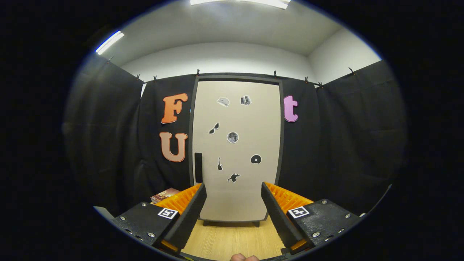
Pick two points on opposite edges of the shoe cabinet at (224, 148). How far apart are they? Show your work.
Actual span ≈ 35.7 cm
Edge pixels: (191, 147), (282, 152)
Span in pixels = √((282 − 191)² + (152 − 147)²) = 91 px
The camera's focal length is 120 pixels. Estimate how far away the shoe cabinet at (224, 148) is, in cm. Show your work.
Distance from the camera = focal length × actual span ÷ span in pixels = 120 × 35.7 ÷ 91 = 47.1 cm
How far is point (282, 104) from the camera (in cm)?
44.3
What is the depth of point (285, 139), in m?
0.944
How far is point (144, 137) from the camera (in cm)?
90.9
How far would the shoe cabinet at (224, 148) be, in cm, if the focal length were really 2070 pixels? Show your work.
Distance from the camera = focal length × actual span ÷ span in pixels = 2070 × 35.7 ÷ 91 = 812.1 cm
